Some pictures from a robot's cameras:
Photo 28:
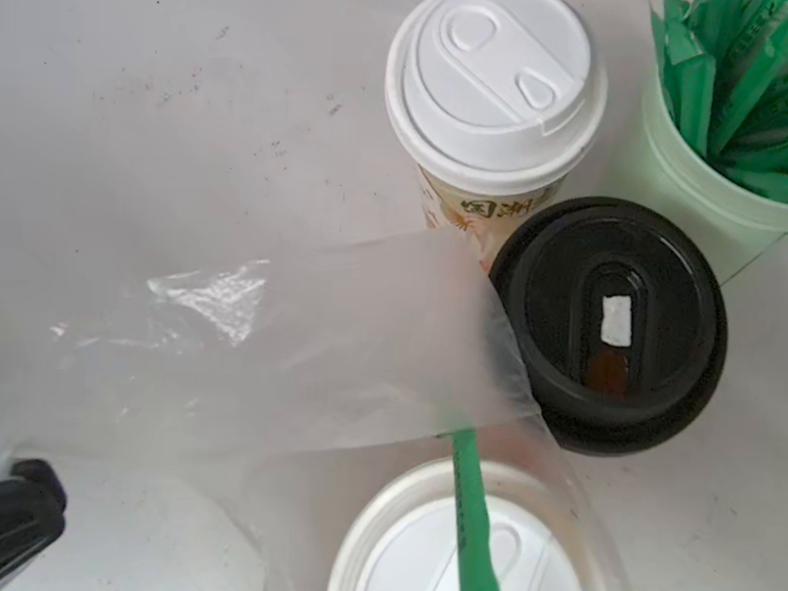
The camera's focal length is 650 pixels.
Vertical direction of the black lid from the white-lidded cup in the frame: down
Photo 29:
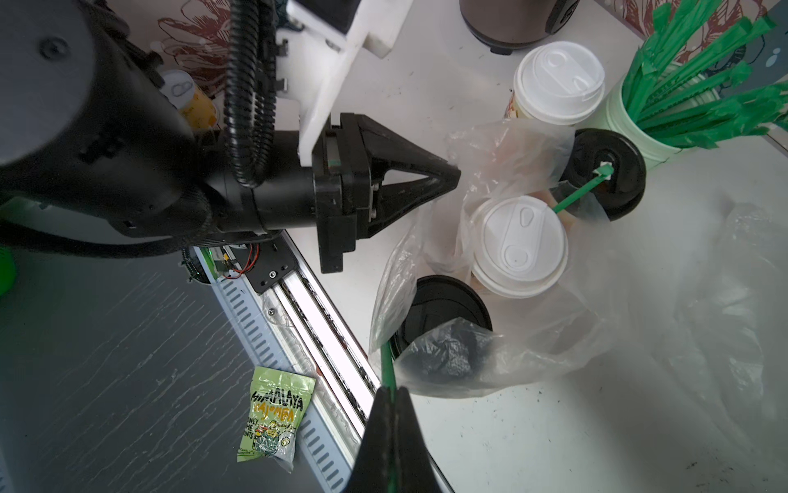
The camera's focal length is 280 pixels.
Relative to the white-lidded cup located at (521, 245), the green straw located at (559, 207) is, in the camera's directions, 4 cm to the right, 3 cm up and 0 cm forward.
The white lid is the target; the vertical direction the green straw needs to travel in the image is up.
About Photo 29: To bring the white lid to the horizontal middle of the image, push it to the left.
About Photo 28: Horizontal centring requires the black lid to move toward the left.
